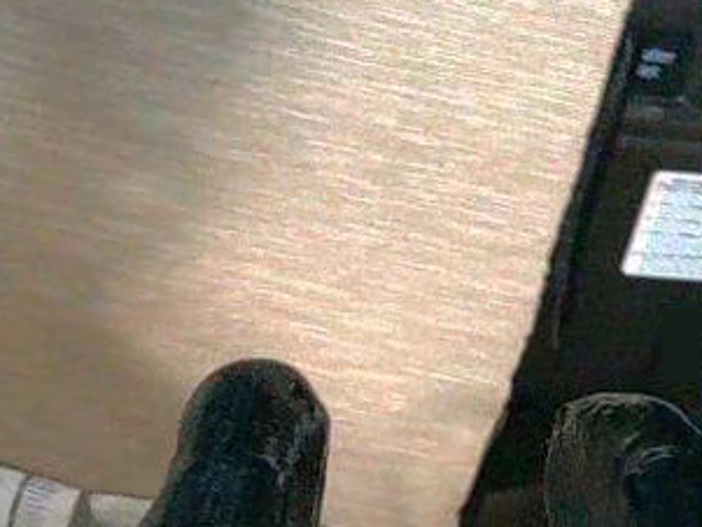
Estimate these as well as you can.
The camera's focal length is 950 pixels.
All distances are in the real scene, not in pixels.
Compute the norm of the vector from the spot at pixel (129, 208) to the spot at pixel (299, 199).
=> Best guess: 68 mm.
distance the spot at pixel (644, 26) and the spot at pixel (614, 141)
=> They're about 37 mm apart.
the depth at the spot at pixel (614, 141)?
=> 310 mm from the camera.
